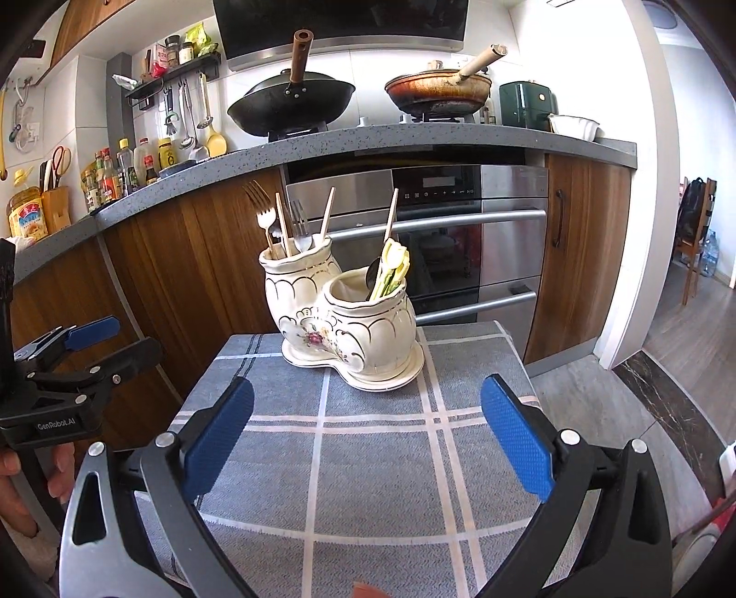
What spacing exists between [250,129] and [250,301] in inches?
18.39

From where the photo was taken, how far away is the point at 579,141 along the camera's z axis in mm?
455

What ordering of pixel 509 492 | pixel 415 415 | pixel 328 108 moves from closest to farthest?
pixel 509 492
pixel 415 415
pixel 328 108

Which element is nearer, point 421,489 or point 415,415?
point 421,489

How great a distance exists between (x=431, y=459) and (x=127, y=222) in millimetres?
693

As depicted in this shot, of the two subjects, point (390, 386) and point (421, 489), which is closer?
point (421, 489)

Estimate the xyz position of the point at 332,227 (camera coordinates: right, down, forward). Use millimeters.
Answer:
(-60, -142, 530)

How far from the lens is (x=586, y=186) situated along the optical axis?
54.0cm

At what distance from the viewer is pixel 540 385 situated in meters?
0.84

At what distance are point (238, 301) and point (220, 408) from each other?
0.54m

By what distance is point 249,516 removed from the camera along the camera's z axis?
181 millimetres

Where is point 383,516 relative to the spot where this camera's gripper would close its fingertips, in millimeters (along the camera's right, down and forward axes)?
(14, 137, 50)

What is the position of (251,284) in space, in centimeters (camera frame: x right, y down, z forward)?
(-23.4, -3.7, 55.7)

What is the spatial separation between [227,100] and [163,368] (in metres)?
0.95

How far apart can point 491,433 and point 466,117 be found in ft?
2.66

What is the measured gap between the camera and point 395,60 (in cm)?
79.0

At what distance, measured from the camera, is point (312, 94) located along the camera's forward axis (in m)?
0.53

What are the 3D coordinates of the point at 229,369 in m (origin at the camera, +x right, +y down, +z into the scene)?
(-0.194, 0.098, 0.367)

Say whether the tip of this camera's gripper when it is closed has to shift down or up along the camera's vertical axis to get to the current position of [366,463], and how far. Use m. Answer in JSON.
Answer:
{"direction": "down", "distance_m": 0.111}

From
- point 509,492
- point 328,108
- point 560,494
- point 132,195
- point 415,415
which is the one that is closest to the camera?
point 560,494

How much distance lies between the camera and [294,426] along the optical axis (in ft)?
0.90

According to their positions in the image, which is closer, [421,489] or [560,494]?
[560,494]

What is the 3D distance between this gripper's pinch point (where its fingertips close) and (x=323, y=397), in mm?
200

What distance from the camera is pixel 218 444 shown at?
76mm

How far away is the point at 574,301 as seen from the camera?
28.23 inches

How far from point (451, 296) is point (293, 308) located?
44.8cm

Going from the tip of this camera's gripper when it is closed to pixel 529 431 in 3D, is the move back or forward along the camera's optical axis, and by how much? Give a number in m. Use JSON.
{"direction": "back", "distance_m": 0.059}
